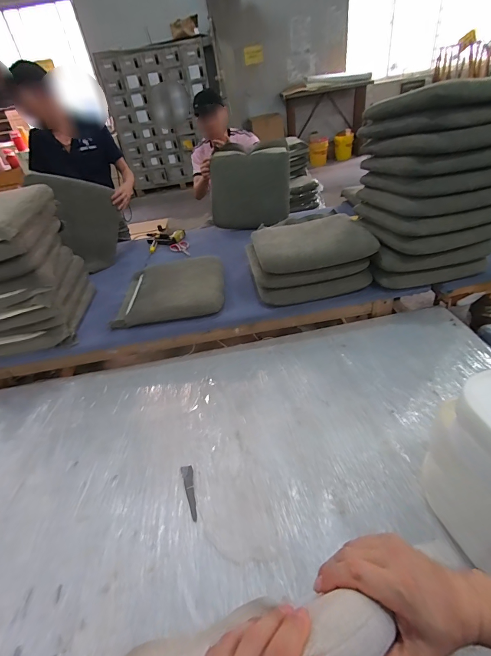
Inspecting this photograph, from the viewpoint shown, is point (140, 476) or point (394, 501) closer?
point (394, 501)

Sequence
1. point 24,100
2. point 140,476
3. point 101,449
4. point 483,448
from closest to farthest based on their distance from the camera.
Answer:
1. point 483,448
2. point 140,476
3. point 101,449
4. point 24,100

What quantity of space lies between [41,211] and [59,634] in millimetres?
1217

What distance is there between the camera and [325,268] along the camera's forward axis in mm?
1286

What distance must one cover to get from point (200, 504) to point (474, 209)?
4.238 feet

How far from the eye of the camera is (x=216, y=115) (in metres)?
1.910

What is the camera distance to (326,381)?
3.819 ft

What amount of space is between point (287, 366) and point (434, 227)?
2.298ft

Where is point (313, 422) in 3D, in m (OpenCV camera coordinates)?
(0.209, 0.292, 1.035)

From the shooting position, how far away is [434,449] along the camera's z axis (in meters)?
0.708

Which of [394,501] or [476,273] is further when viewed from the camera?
[476,273]

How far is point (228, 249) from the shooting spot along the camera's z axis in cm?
166.3

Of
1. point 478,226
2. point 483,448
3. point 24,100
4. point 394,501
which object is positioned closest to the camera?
point 483,448

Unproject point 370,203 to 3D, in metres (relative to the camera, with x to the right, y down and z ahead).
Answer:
(0.514, -0.511, 1.382)

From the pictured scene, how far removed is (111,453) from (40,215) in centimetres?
86.0

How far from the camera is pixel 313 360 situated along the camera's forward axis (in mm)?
1249

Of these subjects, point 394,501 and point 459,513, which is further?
point 394,501

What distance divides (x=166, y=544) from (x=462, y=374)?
102.0cm

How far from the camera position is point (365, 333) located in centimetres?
132.2

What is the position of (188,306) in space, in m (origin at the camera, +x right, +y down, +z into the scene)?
(-0.214, -0.080, 1.260)

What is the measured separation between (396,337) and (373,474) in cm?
55.8

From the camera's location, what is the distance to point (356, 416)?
103.6cm

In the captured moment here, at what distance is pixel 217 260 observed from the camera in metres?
1.560
